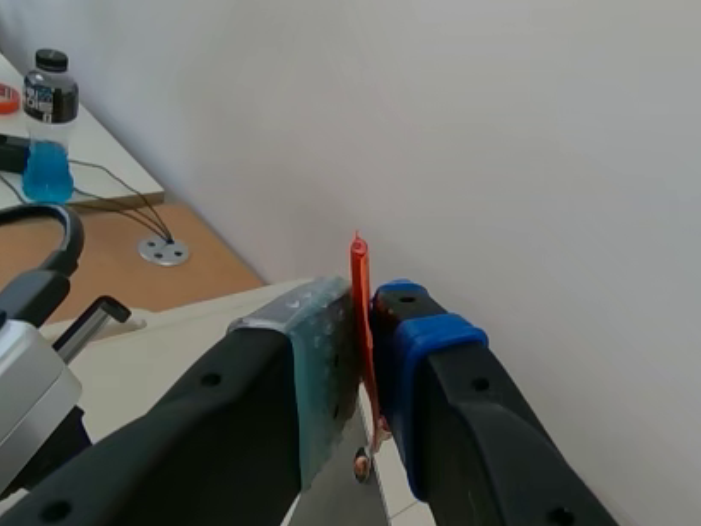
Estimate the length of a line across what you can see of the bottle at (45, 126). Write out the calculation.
Real size: about 6.0 cm
Edges: (28, 126), (72, 126)
Size in pixels = 72 - 28 = 44 px
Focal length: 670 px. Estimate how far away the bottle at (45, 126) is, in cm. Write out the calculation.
Depth = focal length * real size / size in pixels = 670 * 6.0 / 44 = 91.4 cm
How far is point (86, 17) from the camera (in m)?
1.212
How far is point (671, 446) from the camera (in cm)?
66.2
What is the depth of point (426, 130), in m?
0.766
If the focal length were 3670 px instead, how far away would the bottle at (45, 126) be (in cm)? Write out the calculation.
Depth = focal length * real size / size in pixels = 3670 * 6.0 / 44 = 500.5 cm
